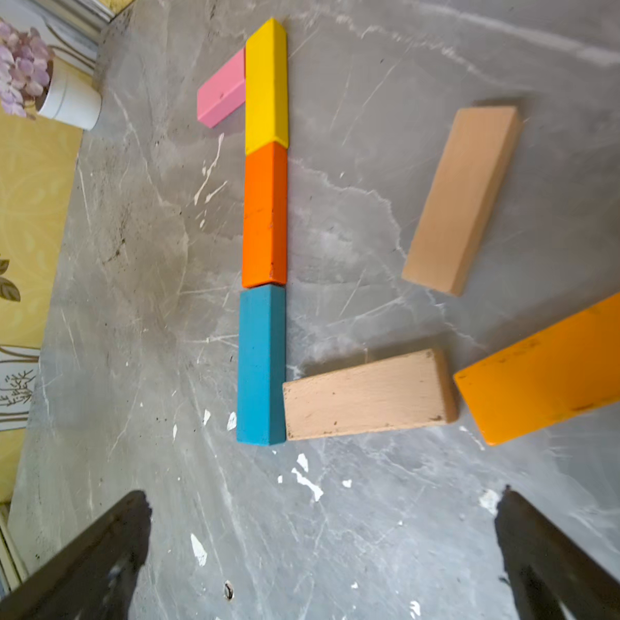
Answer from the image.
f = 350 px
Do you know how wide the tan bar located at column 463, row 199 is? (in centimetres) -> The tan bar located at column 463, row 199 has a width of 3 centimeters.
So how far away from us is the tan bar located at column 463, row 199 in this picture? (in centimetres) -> The distance between the lens and the tan bar located at column 463, row 199 is 15 centimeters.
